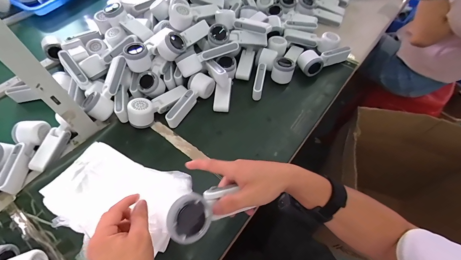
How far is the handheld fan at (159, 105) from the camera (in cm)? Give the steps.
Edge pixels: (126, 106), (187, 90)
Physical size: about 15.9 cm
Size in the image = sqrt((187 - 126)^2 + (106 - 90)^2) = 63 px
Focal length: about 230 px
Depth = focal length * physical size / size in the image = 230 * 15.9 / 63 = 58.0 cm
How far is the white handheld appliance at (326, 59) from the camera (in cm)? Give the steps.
Edge pixels: (301, 70), (349, 47)
Physical size: about 15.8 cm
Size in the image = sqrt((349 - 301)^2 + (70 - 47)^2) = 53 px
Depth = focal length * physical size / size in the image = 230 * 15.8 / 53 = 68.6 cm
